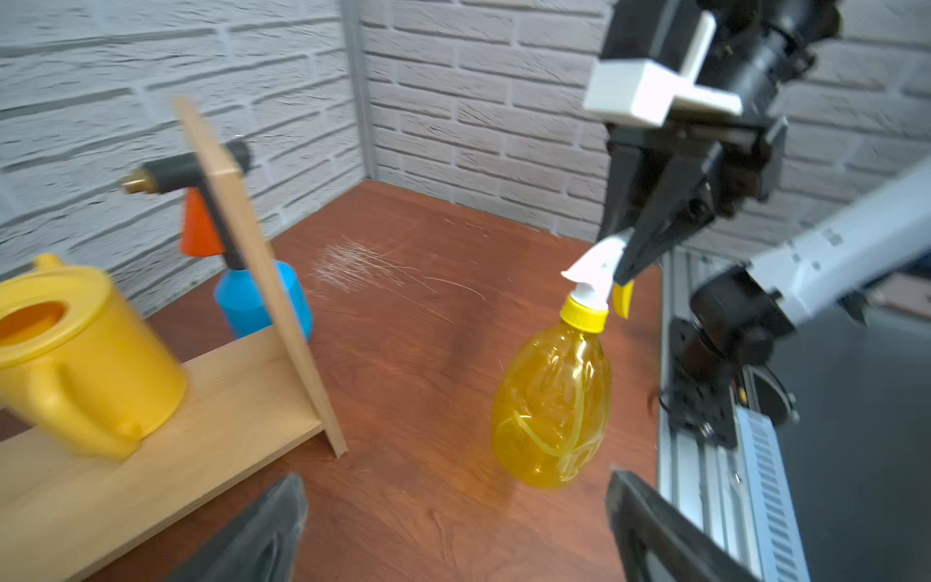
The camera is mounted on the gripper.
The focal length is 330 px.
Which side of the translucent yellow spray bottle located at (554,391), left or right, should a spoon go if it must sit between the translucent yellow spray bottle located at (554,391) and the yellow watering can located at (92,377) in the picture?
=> left
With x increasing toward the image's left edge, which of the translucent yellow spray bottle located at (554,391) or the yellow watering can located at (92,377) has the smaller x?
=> the translucent yellow spray bottle
